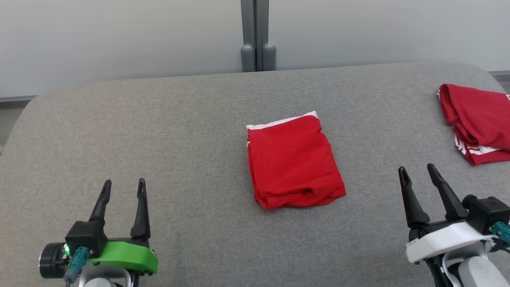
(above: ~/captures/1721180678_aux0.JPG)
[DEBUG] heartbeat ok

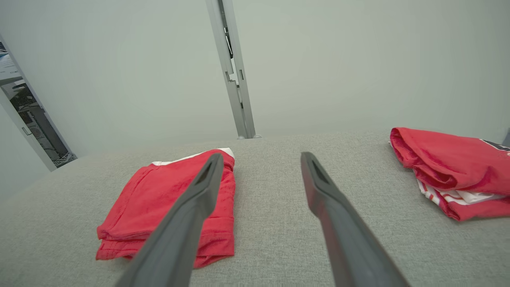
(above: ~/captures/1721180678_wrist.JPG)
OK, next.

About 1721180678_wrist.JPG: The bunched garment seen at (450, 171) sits 23.0 cm from the camera.
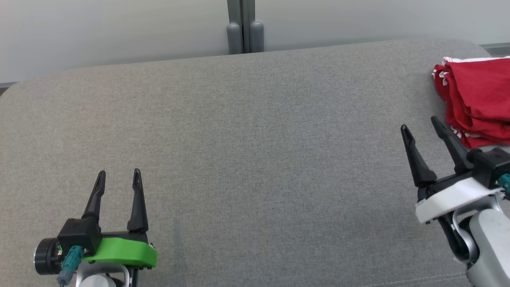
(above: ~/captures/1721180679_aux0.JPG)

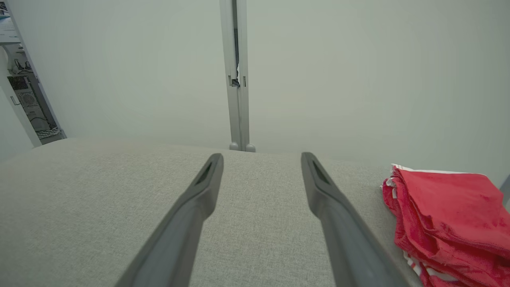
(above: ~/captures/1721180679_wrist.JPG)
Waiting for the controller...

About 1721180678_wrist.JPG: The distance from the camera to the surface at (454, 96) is 62.6 cm.
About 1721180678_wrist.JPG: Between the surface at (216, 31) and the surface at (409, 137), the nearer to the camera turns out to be the surface at (409, 137).
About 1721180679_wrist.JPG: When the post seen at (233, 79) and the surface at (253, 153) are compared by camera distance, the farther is the post seen at (233, 79).
